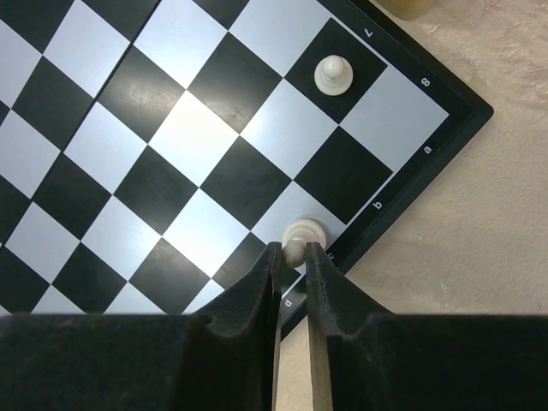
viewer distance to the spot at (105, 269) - 7.6 inches
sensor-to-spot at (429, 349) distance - 1.2 inches
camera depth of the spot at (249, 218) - 6.9 inches
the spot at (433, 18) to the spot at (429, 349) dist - 6.7 inches
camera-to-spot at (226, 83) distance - 6.6 inches
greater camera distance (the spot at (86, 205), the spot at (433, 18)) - the spot at (86, 205)
